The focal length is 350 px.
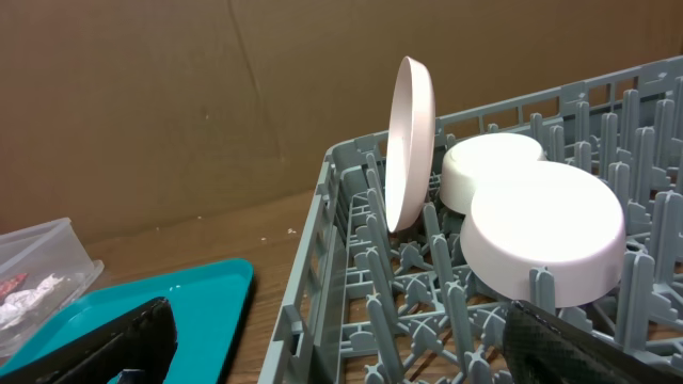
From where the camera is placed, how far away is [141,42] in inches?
21.94

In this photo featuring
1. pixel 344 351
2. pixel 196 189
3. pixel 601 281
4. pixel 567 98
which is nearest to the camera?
pixel 601 281

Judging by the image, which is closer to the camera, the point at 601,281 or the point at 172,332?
the point at 172,332

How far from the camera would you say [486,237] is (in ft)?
0.844

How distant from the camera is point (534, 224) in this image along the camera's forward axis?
24.8cm

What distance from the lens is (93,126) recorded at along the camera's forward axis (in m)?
0.625

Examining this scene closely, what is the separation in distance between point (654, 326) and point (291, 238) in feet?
1.329

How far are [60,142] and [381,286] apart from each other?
0.682 meters

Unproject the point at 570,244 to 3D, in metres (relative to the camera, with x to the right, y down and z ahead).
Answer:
(0.155, 0.037, 0.230)

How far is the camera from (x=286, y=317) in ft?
0.759

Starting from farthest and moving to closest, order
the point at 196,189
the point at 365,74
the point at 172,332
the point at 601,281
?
the point at 196,189
the point at 365,74
the point at 601,281
the point at 172,332

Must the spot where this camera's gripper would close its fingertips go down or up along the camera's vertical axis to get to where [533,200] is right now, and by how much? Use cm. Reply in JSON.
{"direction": "up", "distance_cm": 2.7}

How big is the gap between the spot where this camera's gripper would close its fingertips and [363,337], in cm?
21.1

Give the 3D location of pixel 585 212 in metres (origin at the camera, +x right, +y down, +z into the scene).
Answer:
(0.173, 0.016, 0.240)

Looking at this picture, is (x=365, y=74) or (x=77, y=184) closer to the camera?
(x=365, y=74)

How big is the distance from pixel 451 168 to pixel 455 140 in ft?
0.453

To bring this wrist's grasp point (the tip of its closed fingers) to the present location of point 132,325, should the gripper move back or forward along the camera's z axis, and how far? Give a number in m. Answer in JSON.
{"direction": "back", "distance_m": 0.018}

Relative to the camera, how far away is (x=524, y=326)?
0.085 m

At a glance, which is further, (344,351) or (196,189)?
(196,189)

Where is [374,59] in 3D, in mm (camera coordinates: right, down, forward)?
(58, -211, 557)

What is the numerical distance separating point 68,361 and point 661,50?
77.0 centimetres

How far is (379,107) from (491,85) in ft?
0.613

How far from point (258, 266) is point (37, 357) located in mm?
289

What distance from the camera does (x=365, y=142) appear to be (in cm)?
51.2

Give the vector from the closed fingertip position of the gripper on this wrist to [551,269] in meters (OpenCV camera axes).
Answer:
(0.141, 0.017, 0.132)

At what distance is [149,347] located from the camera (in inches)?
3.28

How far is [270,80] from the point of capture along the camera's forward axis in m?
0.578
